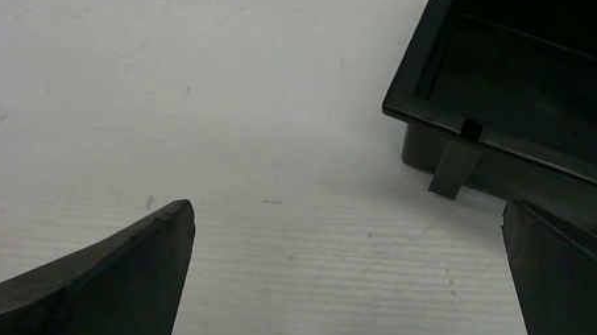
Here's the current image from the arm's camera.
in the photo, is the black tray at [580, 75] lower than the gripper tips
no

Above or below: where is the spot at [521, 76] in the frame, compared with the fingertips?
above

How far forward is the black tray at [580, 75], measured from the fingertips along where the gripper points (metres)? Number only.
0.125

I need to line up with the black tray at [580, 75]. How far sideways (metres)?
right: 0.123

